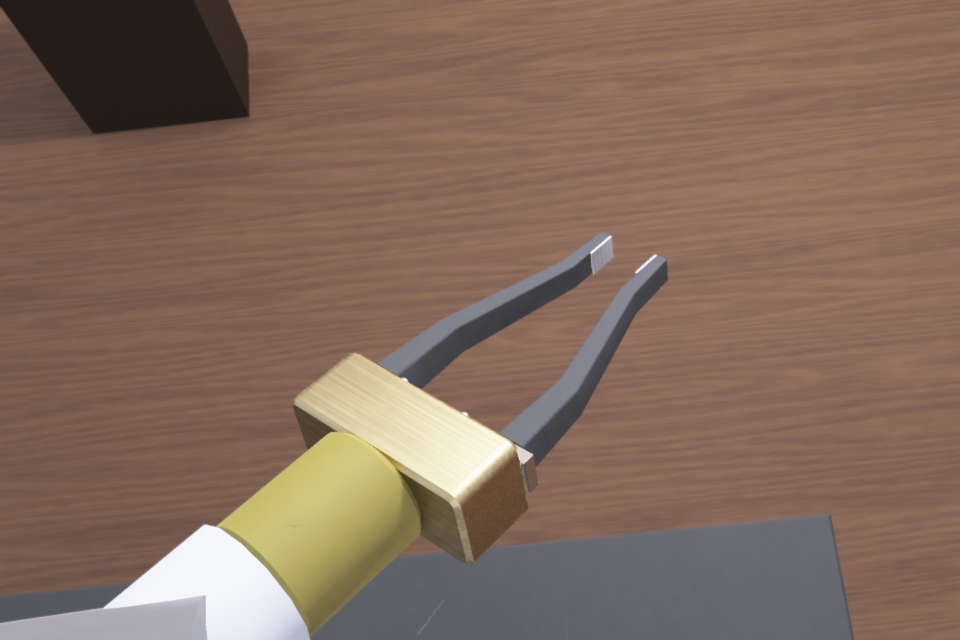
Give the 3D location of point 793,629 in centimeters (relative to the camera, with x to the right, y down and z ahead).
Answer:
(18.8, 18.5, 74.8)

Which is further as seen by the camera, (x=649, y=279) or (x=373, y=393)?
(x=649, y=279)

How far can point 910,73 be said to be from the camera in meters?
1.790

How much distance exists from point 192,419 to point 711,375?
69.6 centimetres

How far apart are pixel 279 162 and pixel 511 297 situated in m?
1.310

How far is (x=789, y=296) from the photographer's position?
1.684 m

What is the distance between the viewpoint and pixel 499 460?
46.7 cm

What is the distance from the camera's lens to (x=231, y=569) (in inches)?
17.10

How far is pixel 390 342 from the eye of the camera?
1700 mm

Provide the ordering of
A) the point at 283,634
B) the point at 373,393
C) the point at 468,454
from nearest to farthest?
the point at 283,634 < the point at 468,454 < the point at 373,393

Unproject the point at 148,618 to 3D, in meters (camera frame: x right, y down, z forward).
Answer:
(-0.110, 0.099, 0.415)

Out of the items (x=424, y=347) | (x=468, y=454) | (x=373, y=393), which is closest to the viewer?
(x=468, y=454)

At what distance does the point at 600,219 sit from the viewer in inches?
68.62

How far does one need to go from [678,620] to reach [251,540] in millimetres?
384

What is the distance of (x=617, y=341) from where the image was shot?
1.764ft

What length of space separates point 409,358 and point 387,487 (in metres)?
0.080

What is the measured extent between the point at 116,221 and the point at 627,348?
29.57 inches

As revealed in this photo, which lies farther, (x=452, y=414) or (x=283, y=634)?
(x=452, y=414)

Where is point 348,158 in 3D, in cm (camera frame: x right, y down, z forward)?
(-19.0, -23.3, 180.4)

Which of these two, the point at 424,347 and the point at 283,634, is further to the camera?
the point at 424,347

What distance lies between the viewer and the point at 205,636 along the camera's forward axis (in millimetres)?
420

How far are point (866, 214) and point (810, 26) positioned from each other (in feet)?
1.012

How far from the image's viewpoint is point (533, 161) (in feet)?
5.847
